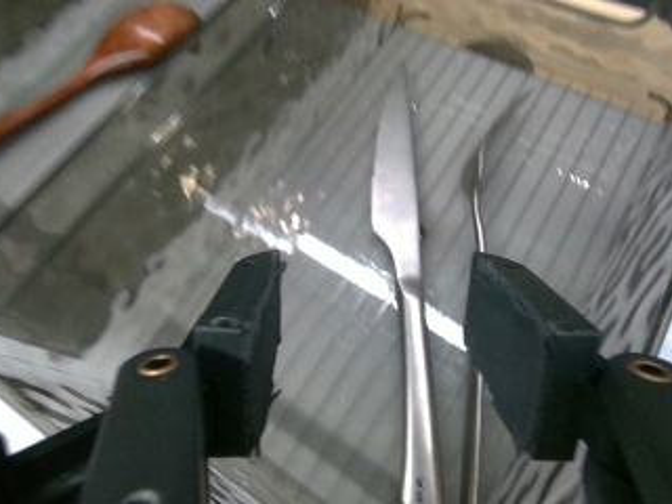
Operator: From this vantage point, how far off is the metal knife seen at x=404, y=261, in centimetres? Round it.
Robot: Around 20 centimetres.
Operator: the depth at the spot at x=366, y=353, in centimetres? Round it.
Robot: Approximately 19 centimetres.
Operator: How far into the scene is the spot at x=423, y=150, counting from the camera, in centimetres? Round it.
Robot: Approximately 22 centimetres.
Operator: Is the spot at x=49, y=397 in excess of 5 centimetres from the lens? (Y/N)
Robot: Y
